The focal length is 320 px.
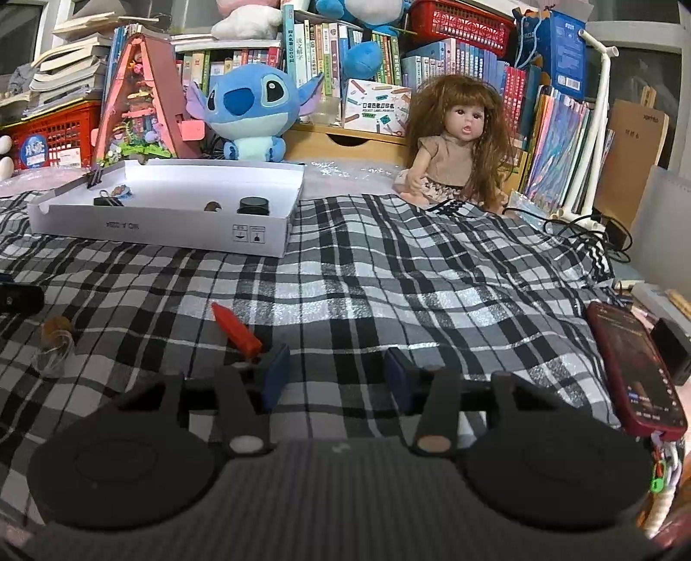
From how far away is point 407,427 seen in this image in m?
0.138

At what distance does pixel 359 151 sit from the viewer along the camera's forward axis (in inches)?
21.73

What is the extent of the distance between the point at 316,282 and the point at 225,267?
2.81 inches

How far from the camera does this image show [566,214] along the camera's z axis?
534mm

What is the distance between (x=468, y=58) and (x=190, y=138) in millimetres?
547

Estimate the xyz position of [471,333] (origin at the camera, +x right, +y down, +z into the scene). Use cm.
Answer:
(8.9, 4.0, 20.5)

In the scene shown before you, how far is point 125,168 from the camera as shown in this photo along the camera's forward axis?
40.8cm

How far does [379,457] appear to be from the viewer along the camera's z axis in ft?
0.172

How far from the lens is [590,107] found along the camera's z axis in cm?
49.7

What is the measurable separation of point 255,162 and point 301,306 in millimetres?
306

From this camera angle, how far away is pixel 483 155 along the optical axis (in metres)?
0.457

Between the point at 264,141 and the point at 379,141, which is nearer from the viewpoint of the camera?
the point at 264,141

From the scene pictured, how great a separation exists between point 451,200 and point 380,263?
25.2cm

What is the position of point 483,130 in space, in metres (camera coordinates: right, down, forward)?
(0.230, -0.235, 0.448)

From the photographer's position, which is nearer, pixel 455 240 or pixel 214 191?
pixel 455 240

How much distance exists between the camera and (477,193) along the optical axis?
0.482 metres

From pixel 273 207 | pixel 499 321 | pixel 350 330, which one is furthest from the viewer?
pixel 273 207
